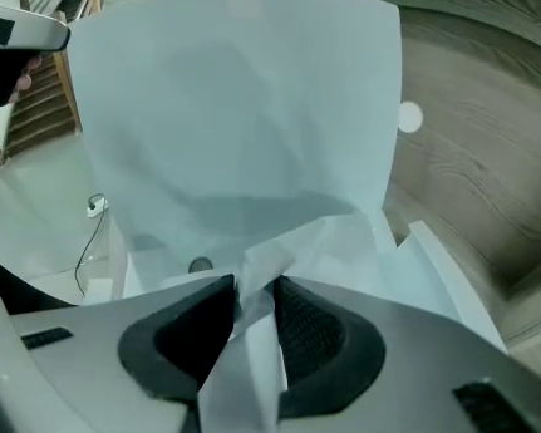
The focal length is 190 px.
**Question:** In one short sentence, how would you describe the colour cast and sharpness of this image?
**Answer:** The image has a cool greenish tint and looks somewhat soft.

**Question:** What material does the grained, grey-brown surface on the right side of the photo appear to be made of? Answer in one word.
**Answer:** Wood

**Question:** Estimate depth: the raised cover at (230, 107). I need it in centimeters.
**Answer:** Roughly 13.0 centimeters from the viewpoint.

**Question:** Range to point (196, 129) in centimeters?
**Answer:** Estimated at 13.4 centimeters.

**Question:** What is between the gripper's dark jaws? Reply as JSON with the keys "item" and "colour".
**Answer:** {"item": "thin, crumpled sheet-like material", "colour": "white"}

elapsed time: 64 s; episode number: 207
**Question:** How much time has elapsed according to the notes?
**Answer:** 64 seconds

